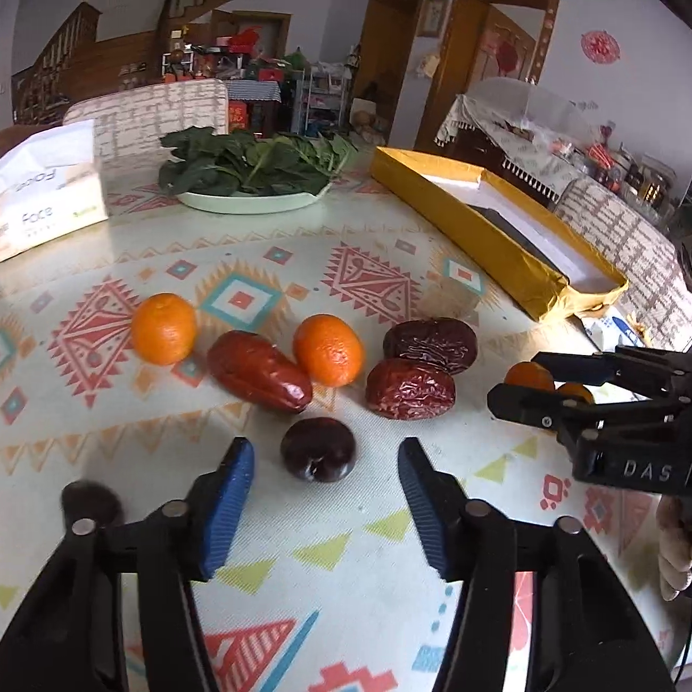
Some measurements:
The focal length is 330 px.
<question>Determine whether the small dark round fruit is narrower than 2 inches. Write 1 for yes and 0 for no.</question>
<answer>1</answer>
